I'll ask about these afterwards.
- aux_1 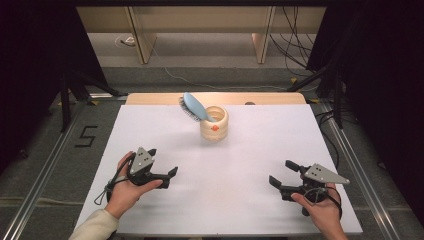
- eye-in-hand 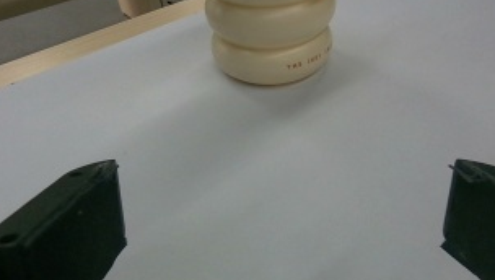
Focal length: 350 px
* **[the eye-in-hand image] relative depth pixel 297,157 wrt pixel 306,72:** -5.0cm
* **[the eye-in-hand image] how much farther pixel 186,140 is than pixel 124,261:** 6.6cm
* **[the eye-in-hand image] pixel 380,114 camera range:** 25.1cm
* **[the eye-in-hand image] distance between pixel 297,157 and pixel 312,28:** 9.7cm
